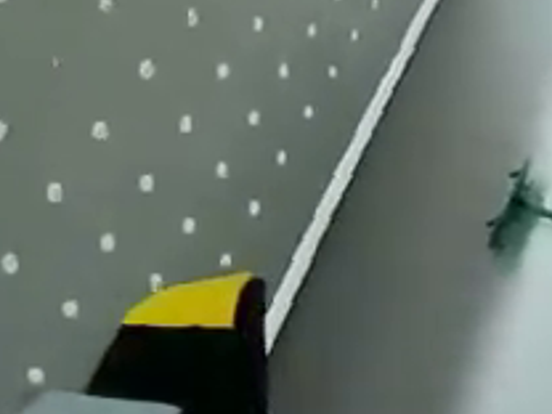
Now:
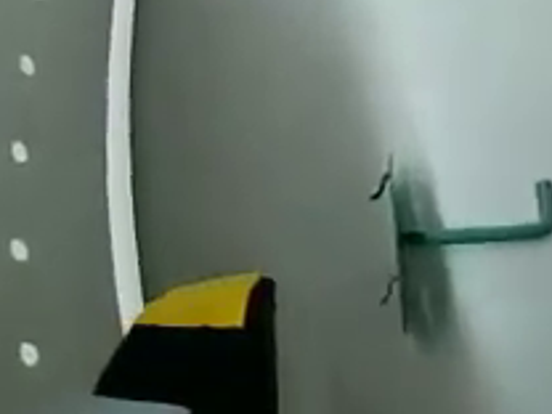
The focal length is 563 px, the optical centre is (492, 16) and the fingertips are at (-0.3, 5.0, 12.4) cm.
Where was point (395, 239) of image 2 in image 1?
[508, 200]
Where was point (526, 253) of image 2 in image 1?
out of view
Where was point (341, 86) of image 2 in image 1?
[520, 113]
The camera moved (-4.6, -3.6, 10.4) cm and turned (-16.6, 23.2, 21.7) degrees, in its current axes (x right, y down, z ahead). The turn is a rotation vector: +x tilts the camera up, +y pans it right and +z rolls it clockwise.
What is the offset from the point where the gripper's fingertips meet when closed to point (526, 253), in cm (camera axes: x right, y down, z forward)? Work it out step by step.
Same point in image 1: out of view, so can't triangulate
Depth by eye ≈ 13.4 cm
Right of the camera ≈ 0.9 cm
Down from the camera ≈ 6.0 cm
From the fingertips = (right, down, depth) − fingertips = (0.9, 6.0, 13.4) − (-0.3, 5.0, 12.4) = (1.2, 1.0, 1.0) cm
Is that point where the fingertips would close? maybe
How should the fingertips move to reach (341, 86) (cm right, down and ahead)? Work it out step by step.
Same point in image 1: (520, 113)
Lens distortion: small
Corrected for the turn = (520, 113) rotated by (16.6, -23.2, -21.7) degrees = (293, -22)
Shift in y = -22 − 86 = -108 px
Pixels from centre = -22 − 16 = -38 px
Depth = (focal length × move down − pixels from centre × move ahead) / shift = (563 × (-3.6) − (-38) × 10.4) / (-108) = (-2026.8 − (-395.2)) / (-108) = -1631.6 / (-108) = 15.1 cm
Right of the camera = (x − centre x) × depth / focal length = (341 − 492) × 15.1 / 563 = -4.0 cm
Down from the camera = (y − centre y) × depth / focal length = (86 − 16) × 15.1 / 563 = 1.9 cm
From the fingertips = (right, down, depth) − fingertips = (-4.0, 1.9, 15.1) − (-0.3, 5.0, 12.4) = (-3.7, -3.1, 2.7) cm
Is that point where the fingertips would close? no
